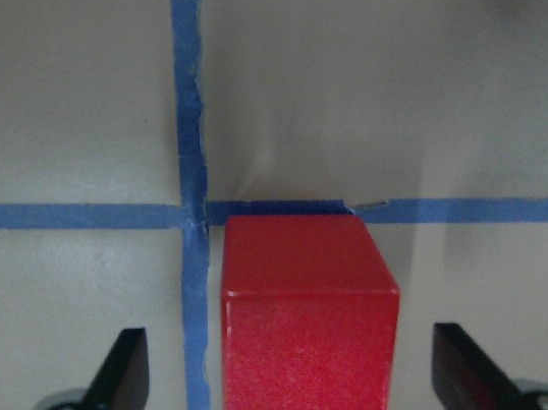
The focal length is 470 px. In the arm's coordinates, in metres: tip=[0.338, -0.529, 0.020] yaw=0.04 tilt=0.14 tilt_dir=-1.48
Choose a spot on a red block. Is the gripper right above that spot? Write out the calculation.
Red block: at (312, 293)
Spot straight below the gripper: (286, 336)
Gap right in the picture ~ 0.005 m
Gap up in the picture ~ 0.030 m
Picture right, in the arm's axes = (cos(yaw), sin(yaw)) = (cos(0.04), sin(0.04)) = (0.999, 0.040)
Picture up, in the arm's axes = (-sin(yaw), cos(yaw)) = (-0.040, 0.999)
Move = gap right * picture right + gap up * picture up = 0.005 * (0.999, 0.040) + 0.030 * (-0.040, 0.999) = (0.004, 0.030) m
Goal = tip + move = (0.338, -0.529) + (0.004, 0.030) = (0.342, -0.499) m
Length of the move = sqrt(0.004**2 + 0.030**2) = 0.030 m
Lined up (within 0.02 m)? 0.030 >= 0.02, so no
